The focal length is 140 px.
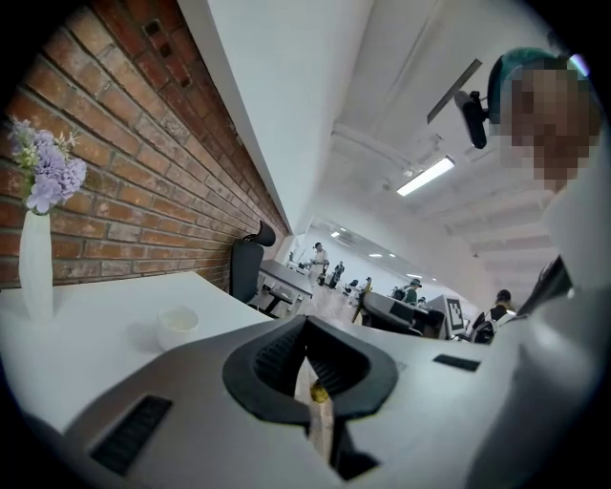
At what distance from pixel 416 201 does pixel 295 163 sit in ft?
10.244

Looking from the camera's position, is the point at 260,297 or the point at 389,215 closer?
the point at 260,297

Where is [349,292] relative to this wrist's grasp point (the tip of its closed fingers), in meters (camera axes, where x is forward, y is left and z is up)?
(4.874, -1.654, -1.682)

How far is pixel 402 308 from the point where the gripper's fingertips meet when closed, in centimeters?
14.4

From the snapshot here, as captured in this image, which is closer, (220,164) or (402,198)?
(220,164)

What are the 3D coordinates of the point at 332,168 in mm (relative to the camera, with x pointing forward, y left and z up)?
(2898, -621, 1665)

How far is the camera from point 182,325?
0.864 feet

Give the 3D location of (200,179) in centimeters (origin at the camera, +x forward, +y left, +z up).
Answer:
(48.8, 42.6, 27.1)

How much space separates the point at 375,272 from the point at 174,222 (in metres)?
5.366

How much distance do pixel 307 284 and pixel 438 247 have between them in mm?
3766

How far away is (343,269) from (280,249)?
2.688m

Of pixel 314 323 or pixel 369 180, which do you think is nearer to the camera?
pixel 314 323

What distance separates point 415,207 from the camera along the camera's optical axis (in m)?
2.958

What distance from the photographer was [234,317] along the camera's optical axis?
531 millimetres

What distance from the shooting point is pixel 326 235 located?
15.872ft

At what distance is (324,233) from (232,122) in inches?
176.05

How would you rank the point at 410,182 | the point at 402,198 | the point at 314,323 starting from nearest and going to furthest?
the point at 314,323 < the point at 410,182 < the point at 402,198

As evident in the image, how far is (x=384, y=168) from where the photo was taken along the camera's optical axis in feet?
7.172

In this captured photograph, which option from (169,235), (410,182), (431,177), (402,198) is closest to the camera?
(169,235)

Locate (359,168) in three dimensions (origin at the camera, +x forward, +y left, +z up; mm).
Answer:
(2529, -1077, 1494)

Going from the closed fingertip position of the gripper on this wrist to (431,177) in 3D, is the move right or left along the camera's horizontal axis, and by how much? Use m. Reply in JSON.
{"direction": "right", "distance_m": 1.831}

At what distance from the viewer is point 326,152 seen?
2.126m

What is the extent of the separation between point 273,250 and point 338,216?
5.695 ft

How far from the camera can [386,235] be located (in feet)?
10.693

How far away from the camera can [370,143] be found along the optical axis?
5.250 feet

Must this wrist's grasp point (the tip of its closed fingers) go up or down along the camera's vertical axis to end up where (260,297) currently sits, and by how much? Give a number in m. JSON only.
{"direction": "down", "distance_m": 0.994}

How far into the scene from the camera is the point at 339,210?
3305 mm
